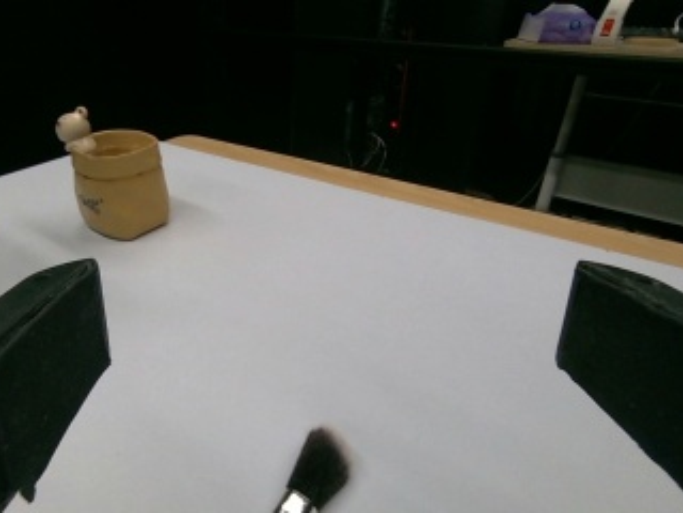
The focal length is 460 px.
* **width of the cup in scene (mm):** 77
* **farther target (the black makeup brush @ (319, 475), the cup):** cup
